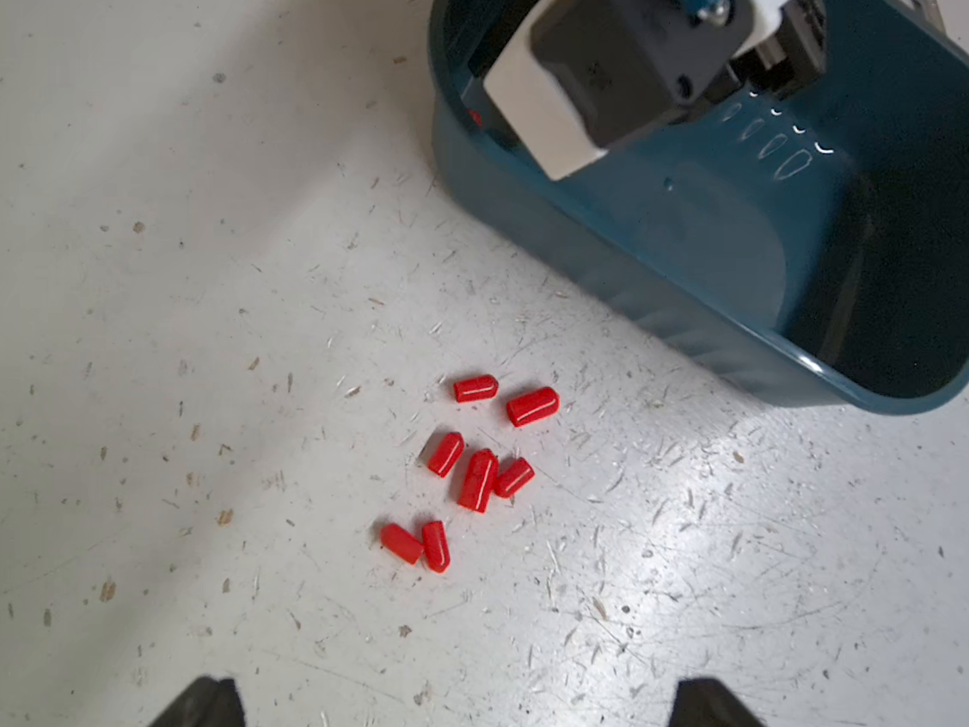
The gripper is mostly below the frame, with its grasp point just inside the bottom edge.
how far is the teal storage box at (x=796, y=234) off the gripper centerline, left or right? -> 6.7 inches to the right.
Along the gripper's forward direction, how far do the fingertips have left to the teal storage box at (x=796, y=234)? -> 9.0 inches.
